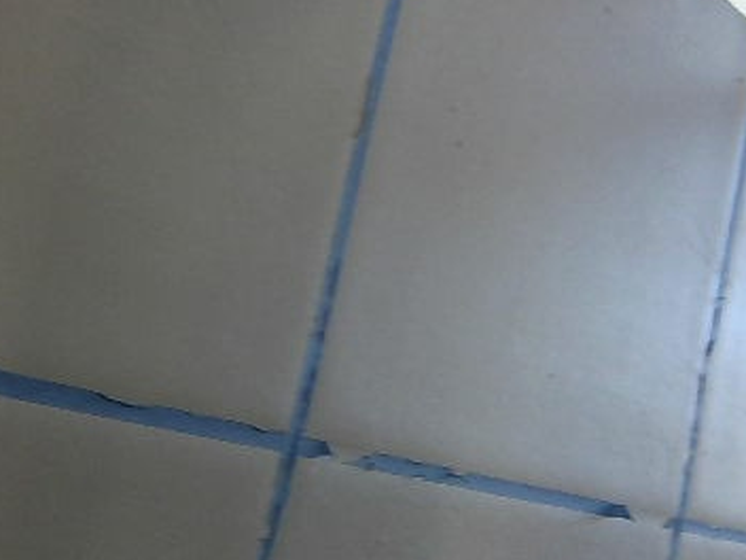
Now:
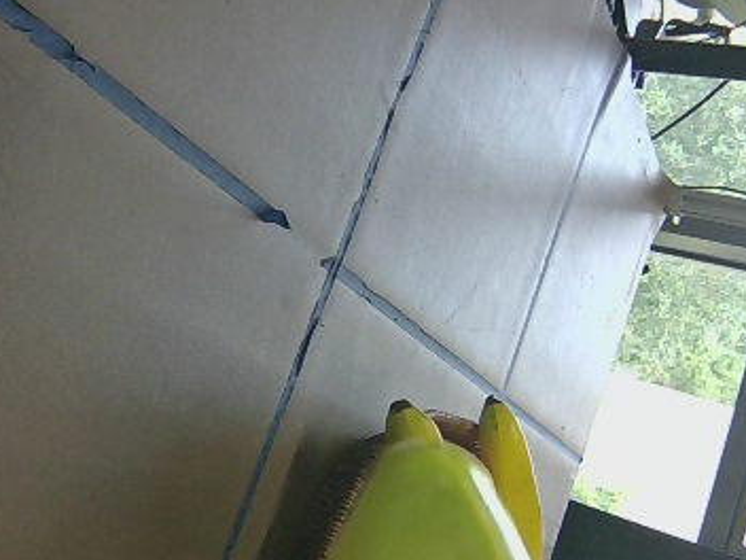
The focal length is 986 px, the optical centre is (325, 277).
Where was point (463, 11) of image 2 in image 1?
out of view
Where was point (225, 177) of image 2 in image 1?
[573, 499]
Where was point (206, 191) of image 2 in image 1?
[560, 517]
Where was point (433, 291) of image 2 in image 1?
out of view
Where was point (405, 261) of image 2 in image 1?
[742, 488]
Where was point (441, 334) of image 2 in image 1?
out of view
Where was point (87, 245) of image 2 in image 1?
out of view
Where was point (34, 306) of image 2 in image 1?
out of view
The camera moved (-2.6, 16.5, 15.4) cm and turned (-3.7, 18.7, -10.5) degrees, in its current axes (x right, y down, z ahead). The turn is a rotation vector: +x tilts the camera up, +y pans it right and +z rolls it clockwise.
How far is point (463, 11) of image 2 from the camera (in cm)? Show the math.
Same point in image 1: out of view, so can't triangulate
Estimated depth ≈ 71.5 cm
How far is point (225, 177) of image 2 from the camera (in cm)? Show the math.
Same point in image 1: (573, 499)
Lens distortion: small
With the camera's turn undone = (573, 499) rotated by (3.7, -18.7, 10.5) degrees = (209, 440)
Shift in y = 440 - 177 = 263 px
Pixels from centre = 440 - 277 = 163 px
Depth = (focal length · move down - pixels from centre · move ahead) / shift = (986 · 16.5 - 163 · 15.4) / 263 = (16269 - 2510.2) / 263 = 13758.8 / 263 = 52.3 cm
